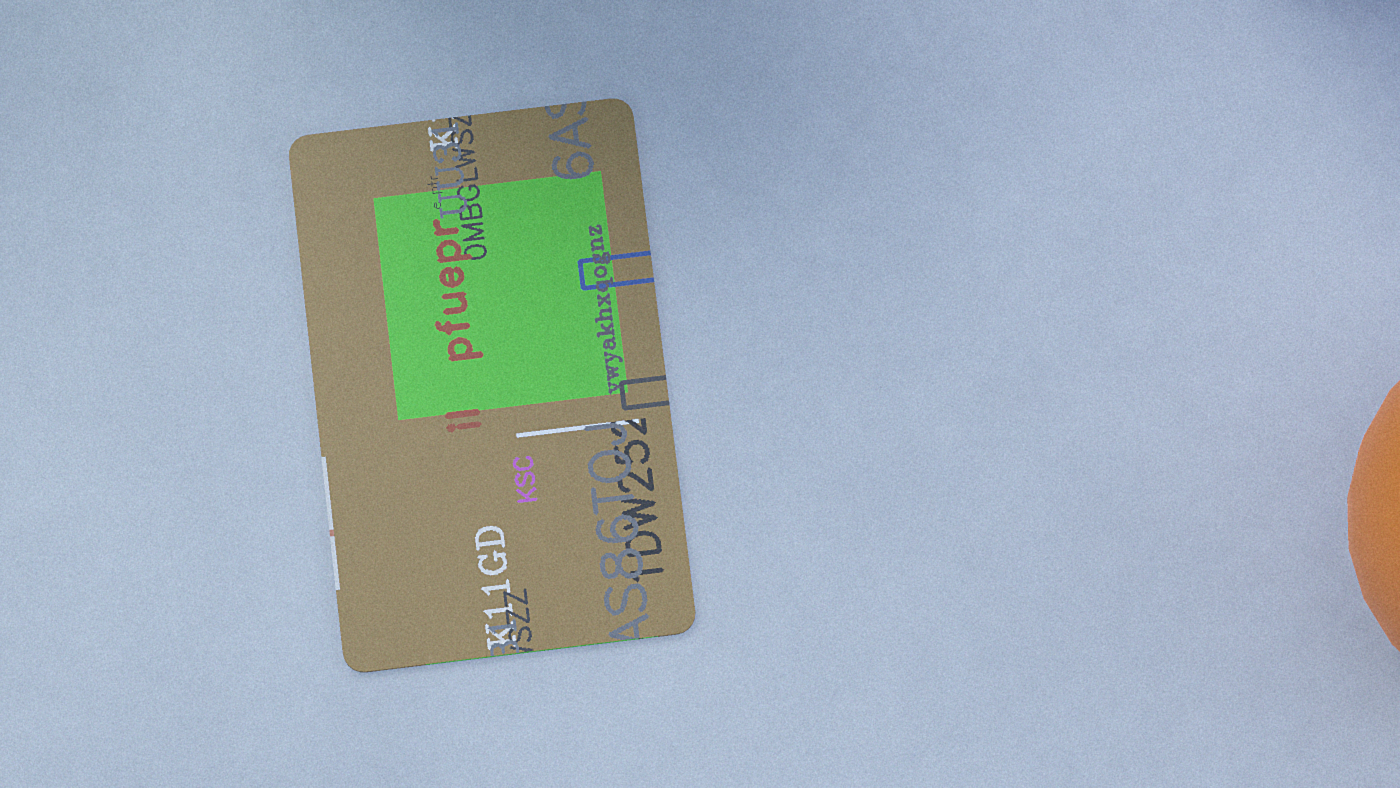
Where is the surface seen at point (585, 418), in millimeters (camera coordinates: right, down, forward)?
(-18, 4, 889)

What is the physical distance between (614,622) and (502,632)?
0.056ft

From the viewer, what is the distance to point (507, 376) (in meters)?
0.891

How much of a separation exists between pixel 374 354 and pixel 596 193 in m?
0.043

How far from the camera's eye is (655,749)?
34.49 inches

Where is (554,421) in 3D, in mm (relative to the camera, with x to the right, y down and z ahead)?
(-22, 4, 889)

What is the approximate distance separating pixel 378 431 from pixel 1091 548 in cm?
11.1

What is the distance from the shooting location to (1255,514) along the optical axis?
884 mm

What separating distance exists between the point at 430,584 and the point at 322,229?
0.194 ft

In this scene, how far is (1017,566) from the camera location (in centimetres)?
88.3

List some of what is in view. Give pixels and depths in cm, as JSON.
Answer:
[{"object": "card", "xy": [490, 386], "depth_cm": 89.0}]

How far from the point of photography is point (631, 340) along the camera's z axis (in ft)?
2.926

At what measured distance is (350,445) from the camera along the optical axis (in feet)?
2.914

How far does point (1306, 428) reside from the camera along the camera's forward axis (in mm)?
888

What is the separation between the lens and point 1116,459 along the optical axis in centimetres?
88.7
